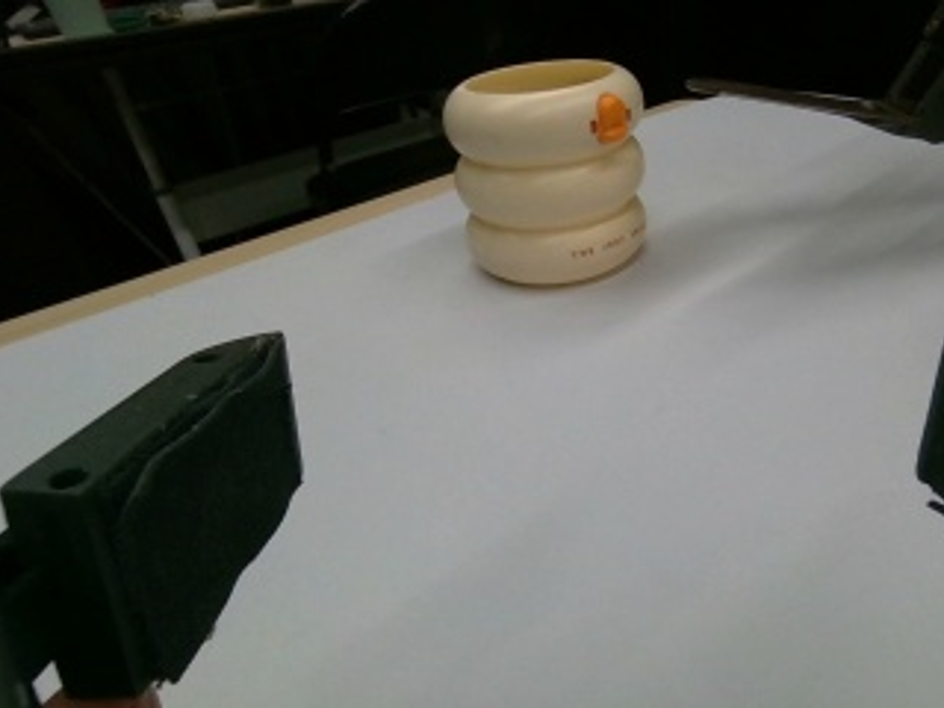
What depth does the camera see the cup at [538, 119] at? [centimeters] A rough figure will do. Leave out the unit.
29
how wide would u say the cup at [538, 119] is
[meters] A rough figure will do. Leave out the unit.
0.10
